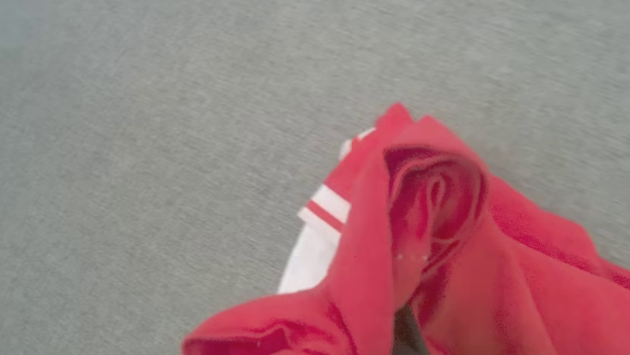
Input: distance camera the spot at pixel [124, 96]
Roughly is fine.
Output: about 26 cm
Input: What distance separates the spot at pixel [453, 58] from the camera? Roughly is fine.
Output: about 21 cm
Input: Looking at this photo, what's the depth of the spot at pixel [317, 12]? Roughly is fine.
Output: about 24 cm
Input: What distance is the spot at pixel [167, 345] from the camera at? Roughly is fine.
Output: about 20 cm
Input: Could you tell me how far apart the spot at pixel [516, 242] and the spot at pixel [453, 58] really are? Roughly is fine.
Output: about 10 cm
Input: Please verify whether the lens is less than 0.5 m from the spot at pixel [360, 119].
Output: yes
